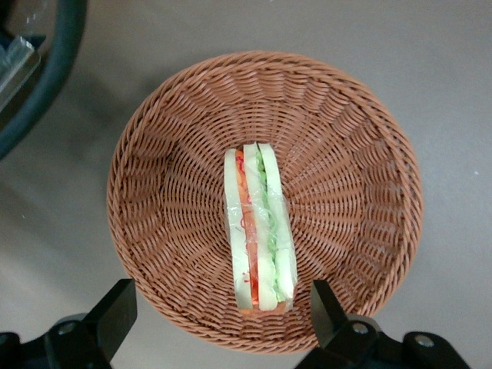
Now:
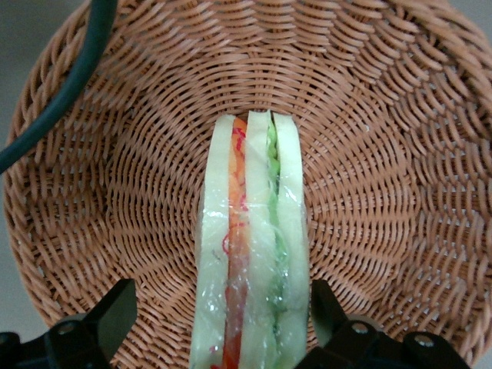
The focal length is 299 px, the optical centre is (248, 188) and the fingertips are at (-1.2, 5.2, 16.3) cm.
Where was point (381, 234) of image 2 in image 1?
[342, 205]
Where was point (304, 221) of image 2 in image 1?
[284, 203]
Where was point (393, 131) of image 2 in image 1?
[336, 139]
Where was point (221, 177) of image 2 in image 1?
[233, 187]
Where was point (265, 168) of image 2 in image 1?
[258, 178]
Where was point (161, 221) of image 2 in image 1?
[201, 222]
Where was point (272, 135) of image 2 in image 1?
[259, 157]
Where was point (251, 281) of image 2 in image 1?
[257, 238]
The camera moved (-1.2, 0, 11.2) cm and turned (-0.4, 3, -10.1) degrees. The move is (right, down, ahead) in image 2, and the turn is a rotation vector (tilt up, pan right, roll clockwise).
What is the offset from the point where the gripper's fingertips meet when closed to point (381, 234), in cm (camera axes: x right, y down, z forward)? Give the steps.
Match in image 1: (342, 205)
Lens distortion: small
With the camera's turn undone = (342, 205) rotated by (0.4, -3, 10.1) degrees = (321, 217)
Disparity in x = 321 - 381 = -60 px
Pixels from centre = 321 - 248 = 73 px
Depth = (focal length * move right - pixels from centre * move ahead) / disparity = (299 * (-1.2) - 73 * 11.2) / (-60) = (-358.8 - 817.6) / (-60) = -1176.4 / (-60) = 19.6 cm
Right of the camera = (x - centre x) * depth / focal length = (381 - 248) * 19.6 / 299 = 8.7 cm
Down from the camera = (y - centre y) * depth / focal length = (234 - 188) * 19.6 / 299 = 3.0 cm
Offset = (right, down, depth) - fingertips = (8.7, 3.0, 19.6) - (-1.2, 5.2, 16.3) = (9.9, -2.2, 3.3) cm
Between the fingers? no
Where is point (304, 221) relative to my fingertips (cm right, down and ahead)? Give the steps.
Match in image 1: (284, 203)
Lens distortion: small
With the camera's turn undone = (284, 203) rotated by (0.4, -3, 10.1) degrees = (265, 206)
Disparity in x = 265 - 304 = -39 px
Pixels from centre = 265 - 248 = 17 px
Depth = (focal length * move right - pixels from centre * move ahead) / disparity = (299 * (-1.2) - 17 * 11.2) / (-39) = (-358.8 - 190.4) / (-39) = -549.2 / (-39) = 14.1 cm
Right of the camera = (x - centre x) * depth / focal length = (304 - 248) * 14.1 / 299 = 2.6 cm
Down from the camera = (y - centre y) * depth / focal length = (221 - 188) * 14.1 / 299 = 1.6 cm
Offset = (right, down, depth) - fingertips = (2.6, 1.6, 14.1) - (-1.2, 5.2, 16.3) = (3.8, -3.6, -2.2) cm
Between the fingers? no
